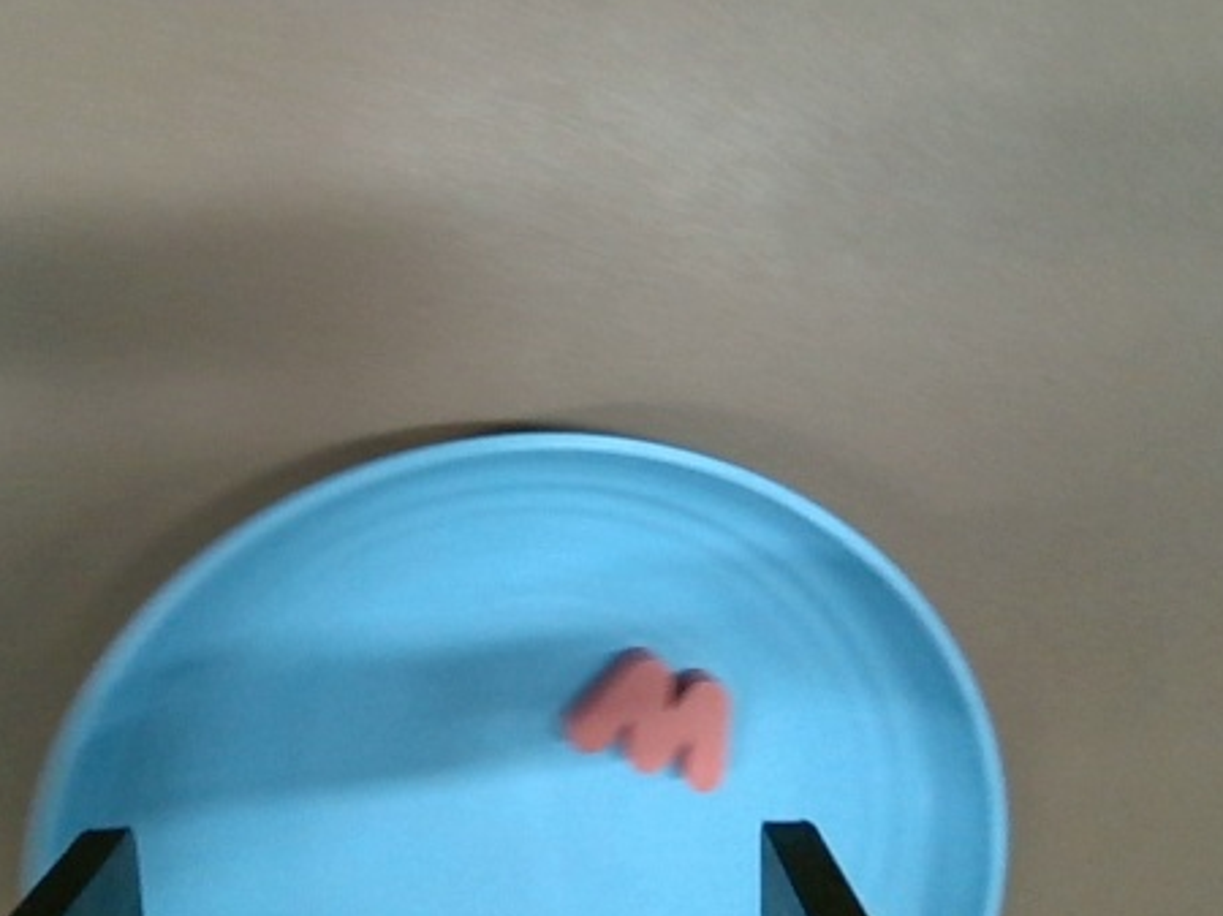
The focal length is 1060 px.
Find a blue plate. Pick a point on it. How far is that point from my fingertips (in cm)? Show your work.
Where the fingertips would meet: at (453, 838), depth ≈ 16.4 cm
Blue plate: at (417, 901), depth ≈ 23.2 cm
Forward = object depth - fingertip depth = 23.2 - 16.4 = 6.8 cm
Right of the fingertips ≈ -1.2 cm
Down from the fingertips ≈ 3.9 cm
Distance = √(forward² + right² + down²) = √(6.8² + (-1.2)² + 3.9²) = 7.9 cm
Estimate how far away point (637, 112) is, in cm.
20.6
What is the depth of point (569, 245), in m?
0.210
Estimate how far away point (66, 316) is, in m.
0.204
